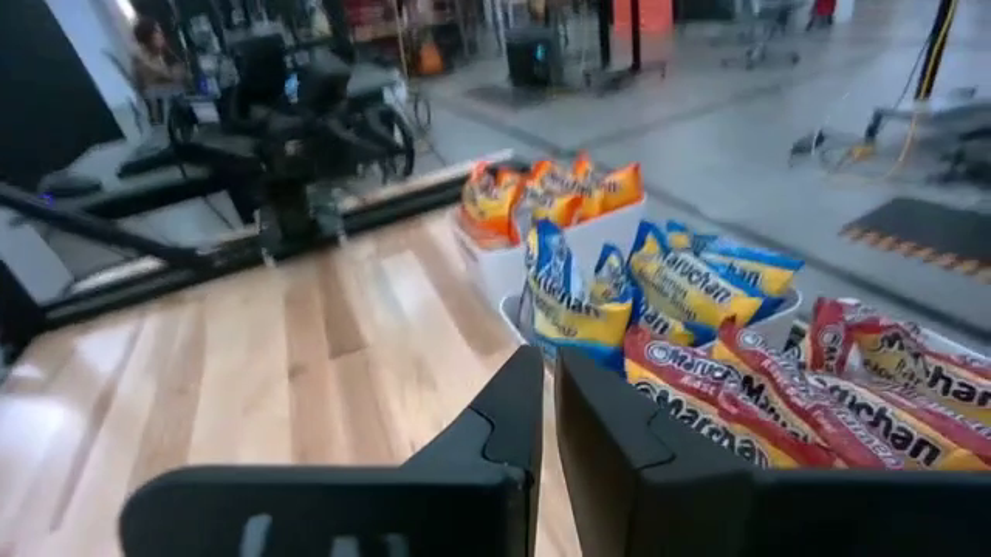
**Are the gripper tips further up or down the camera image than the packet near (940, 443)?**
up

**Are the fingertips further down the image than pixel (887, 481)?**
no

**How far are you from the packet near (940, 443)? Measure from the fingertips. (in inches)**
8.1 inches

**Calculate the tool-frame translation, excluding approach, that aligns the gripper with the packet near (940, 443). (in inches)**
right by 6.8 inches and down by 3.2 inches

